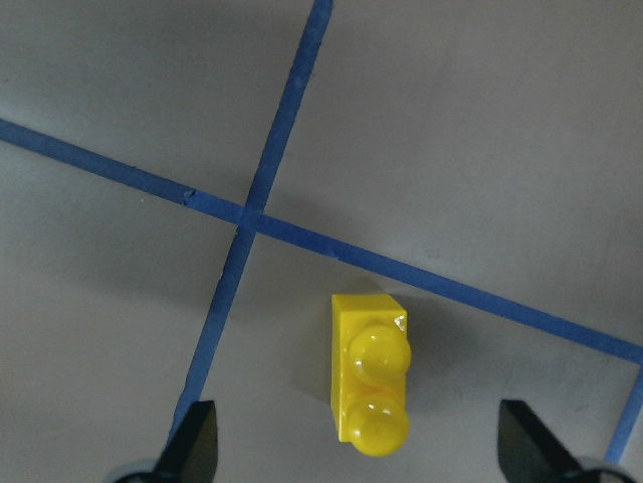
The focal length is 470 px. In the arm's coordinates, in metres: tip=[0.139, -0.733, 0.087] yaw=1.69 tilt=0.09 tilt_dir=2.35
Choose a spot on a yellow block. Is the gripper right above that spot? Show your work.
Yellow block: at (372, 349)
Spot straight below the gripper: (346, 368)
Offset right in the image ≈ 0.010 m
Offset up in the image ≈ 0.011 m
Image right, in the arm's axes = (cos(yaw), sin(yaw)) = (cos(1.69), sin(1.69)) = (-0.119, 0.993)
Image up, in the arm's axes = (-sin(yaw), cos(yaw)) = (-0.993, -0.119)
Move = offset right × image right + offset up × image up = 0.010 × (-0.119, 0.993) + 0.011 × (-0.993, -0.119) = (-0.012, 0.009) m
Goal = tip + move = (0.139, -0.733) + (-0.012, 0.009) = (0.127, -0.724) m
Length of the move = √((-0.012)² + 0.009²) = 0.015 m
Lined up (within 0.02 m)? 0.015 < 0.02, so yes
